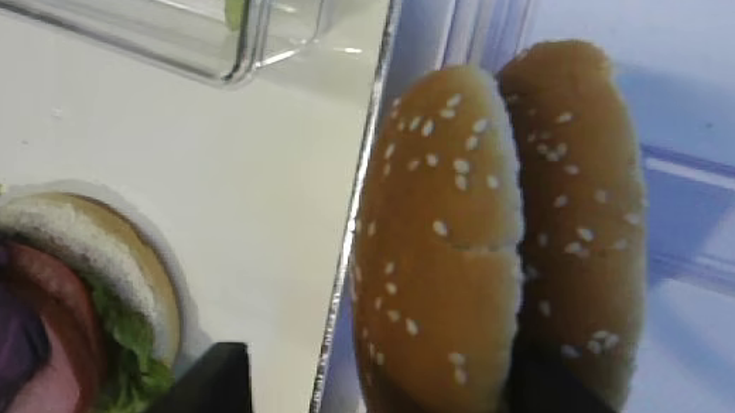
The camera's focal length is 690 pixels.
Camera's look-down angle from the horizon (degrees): 64
